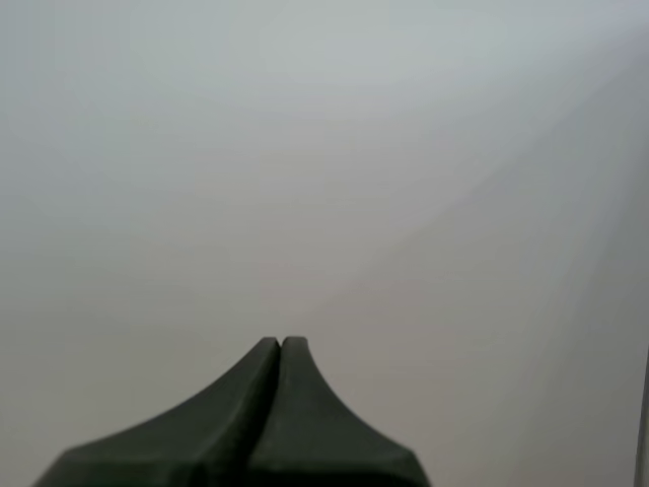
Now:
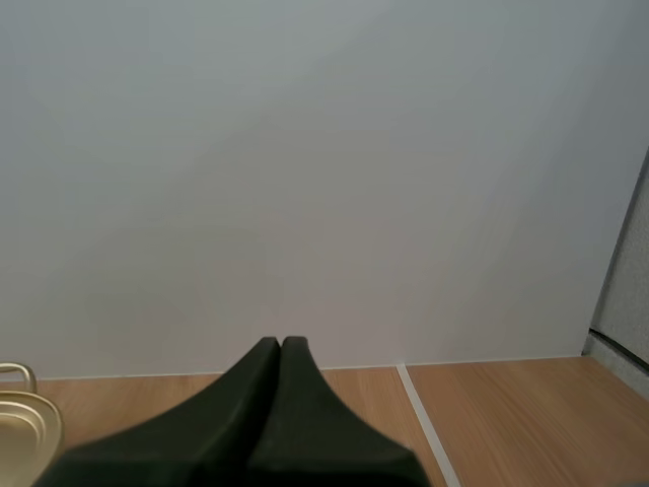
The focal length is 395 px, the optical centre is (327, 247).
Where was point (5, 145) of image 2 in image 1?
[45, 369]
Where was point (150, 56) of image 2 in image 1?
[181, 292]
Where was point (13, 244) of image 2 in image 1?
[35, 459]
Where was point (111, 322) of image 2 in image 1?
out of view
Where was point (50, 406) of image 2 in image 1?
out of view
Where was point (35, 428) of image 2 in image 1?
out of view
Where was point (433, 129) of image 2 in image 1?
[436, 340]
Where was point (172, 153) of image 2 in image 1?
[195, 371]
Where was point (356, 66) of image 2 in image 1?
[362, 292]
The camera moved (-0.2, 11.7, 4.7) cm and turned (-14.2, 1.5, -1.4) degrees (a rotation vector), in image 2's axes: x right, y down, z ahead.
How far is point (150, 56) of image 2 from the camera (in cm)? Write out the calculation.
In image 1: (181, 292)
Lens distortion: small
Corrected for the turn = (181, 292) rotated by (14.2, -1.5, 1.4) degrees = (169, 190)
Parallax in y = 190 − 56 = 134 px
Pixels from centre = 190 − 247 = -57 px
Depth = (focal length × move down − pixels from centre × move ahead) ÷ parallax = (395 × 11.7 − (-57) × 4.7) ÷ 134 = (4621.5 − (-267.9)) ÷ 134 = 4889.4 ÷ 134 = 36.5 cm
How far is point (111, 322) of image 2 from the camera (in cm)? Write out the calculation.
In image 1: out of view, so can't triangulate
Depth by eye ≈ 45.9 cm
